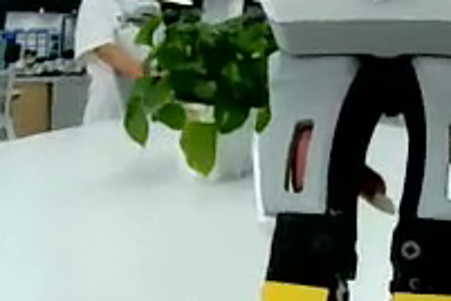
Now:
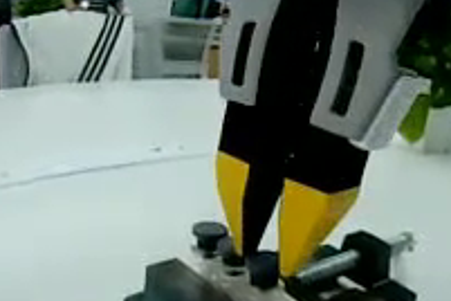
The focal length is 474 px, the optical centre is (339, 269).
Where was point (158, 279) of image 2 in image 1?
out of view
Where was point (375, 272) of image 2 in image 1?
out of view
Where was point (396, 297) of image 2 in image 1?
out of view
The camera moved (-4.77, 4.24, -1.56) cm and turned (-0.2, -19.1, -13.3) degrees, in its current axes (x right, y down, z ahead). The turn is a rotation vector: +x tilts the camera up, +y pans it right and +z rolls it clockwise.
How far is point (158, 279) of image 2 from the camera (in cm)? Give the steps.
In image 1: out of view, so can't triangulate
Estimated depth ≈ 22.2 cm
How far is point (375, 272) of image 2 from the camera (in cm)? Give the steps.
In image 1: out of view, so can't triangulate
Estimated depth ≈ 30.0 cm
